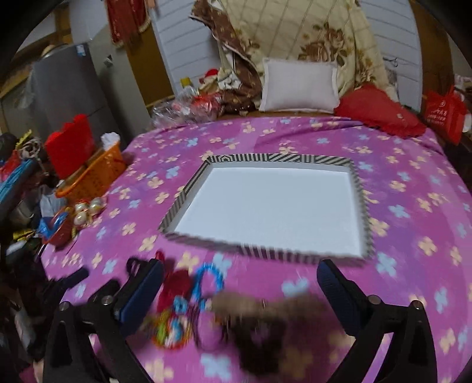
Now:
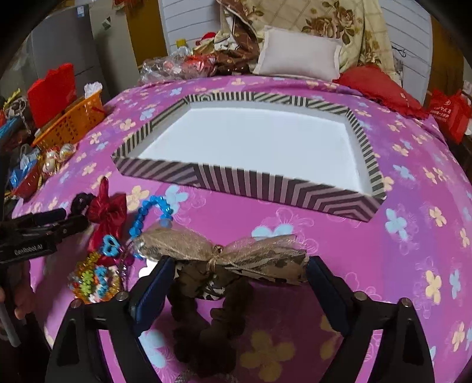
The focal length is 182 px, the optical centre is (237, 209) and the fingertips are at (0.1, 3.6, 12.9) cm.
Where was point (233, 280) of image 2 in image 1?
[273, 320]
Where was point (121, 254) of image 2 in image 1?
[189, 310]
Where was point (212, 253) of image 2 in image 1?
[260, 307]
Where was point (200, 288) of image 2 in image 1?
[253, 327]
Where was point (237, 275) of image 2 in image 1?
[276, 317]
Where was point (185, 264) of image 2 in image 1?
[243, 316]
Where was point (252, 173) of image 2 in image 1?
[279, 252]
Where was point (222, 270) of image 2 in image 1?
[266, 316]
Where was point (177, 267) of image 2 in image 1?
[237, 317]
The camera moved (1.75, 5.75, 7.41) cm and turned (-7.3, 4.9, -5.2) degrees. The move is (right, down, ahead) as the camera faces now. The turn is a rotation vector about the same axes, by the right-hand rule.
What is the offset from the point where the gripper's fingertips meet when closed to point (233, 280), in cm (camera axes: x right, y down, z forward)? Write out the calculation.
Match in image 1: (273, 320)
Lens distortion: too large to triangulate
Depth ≈ 11.5 cm
Right of the camera ≈ -0.3 cm
Down from the camera ≈ 4.7 cm
Offset = (right, down, depth) - fingertips = (-0.3, 4.7, 11.5) - (0.1, 3.6, 12.9) = (-0.4, 1.1, -1.4) cm
Is that point where the fingertips would close? yes
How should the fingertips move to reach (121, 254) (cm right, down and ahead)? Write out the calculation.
Match in image 1: (189, 310)
Lens distortion: too large to triangulate
Depth ≈ 14.2 cm
Right of the camera ≈ -10.9 cm
Down from the camera ≈ 4.3 cm
Offset = (right, down, depth) - fingertips = (-10.9, 4.3, 14.2) - (0.1, 3.6, 12.9) = (-11.0, 0.7, 1.3) cm
Is that point where the fingertips would close? no
